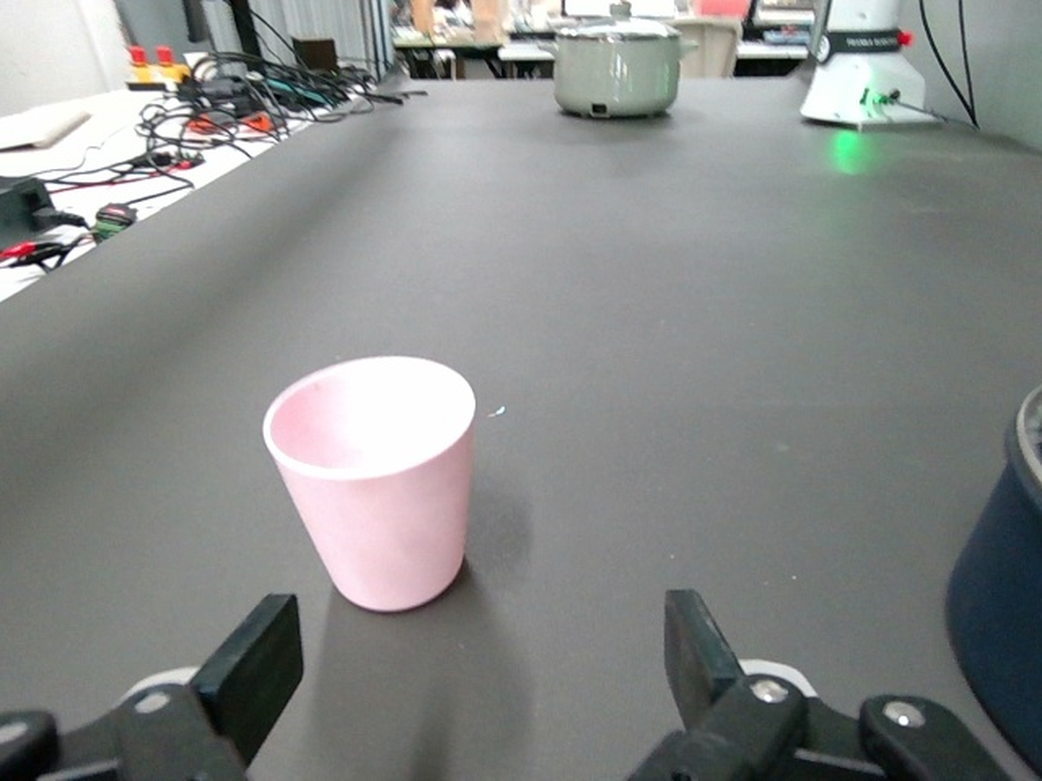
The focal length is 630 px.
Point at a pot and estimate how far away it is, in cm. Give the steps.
Position in the image: (616, 65)
Edges: (555, 40), (676, 86)
Size in pixels = √((676 - 555)² + (86 - 40)²) = 129 px
Physical size ≈ 24.6 cm
Distance from the camera = focal length · physical size / size in pixels = 630 · 24.6 / 129 = 120.1 cm
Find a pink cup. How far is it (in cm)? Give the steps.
Position in the image: (370, 435)
Edges: (343, 362), (447, 585)
Size in pixels = √((447 - 343)² + (585 - 362)²) = 246 px
Physical size ≈ 10.0 cm
Distance from the camera = focal length · physical size / size in pixels = 630 · 10.0 / 246 = 25.6 cm
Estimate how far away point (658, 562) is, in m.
0.276
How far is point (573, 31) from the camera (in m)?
1.154
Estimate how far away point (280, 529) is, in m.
0.296
